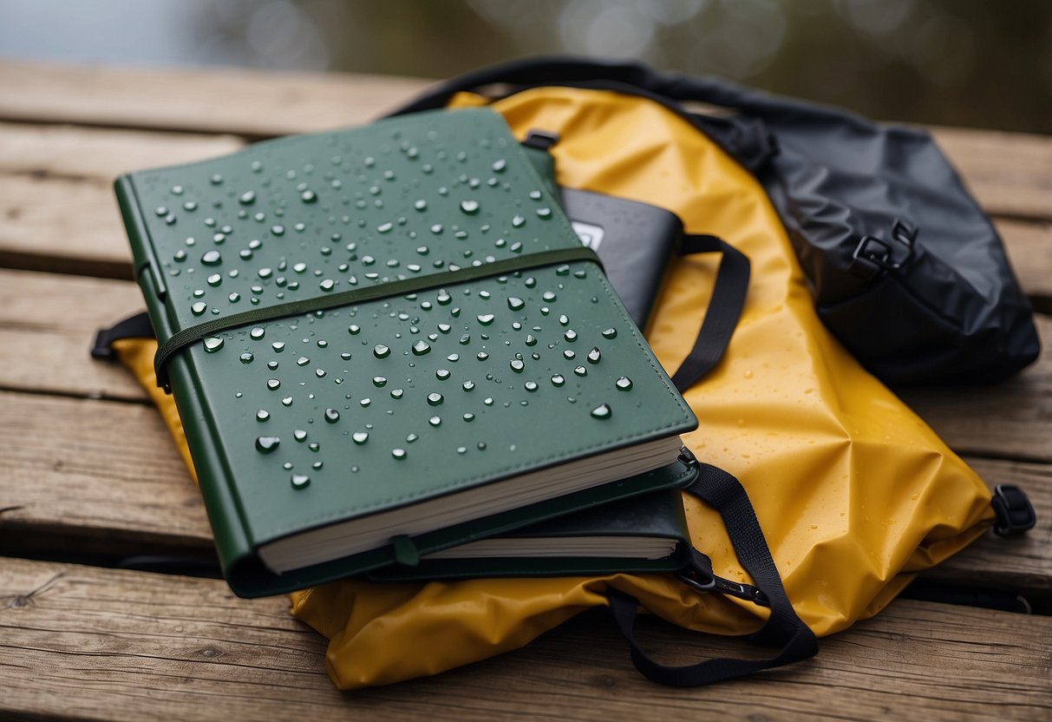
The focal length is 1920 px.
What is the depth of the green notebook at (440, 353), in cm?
61.6
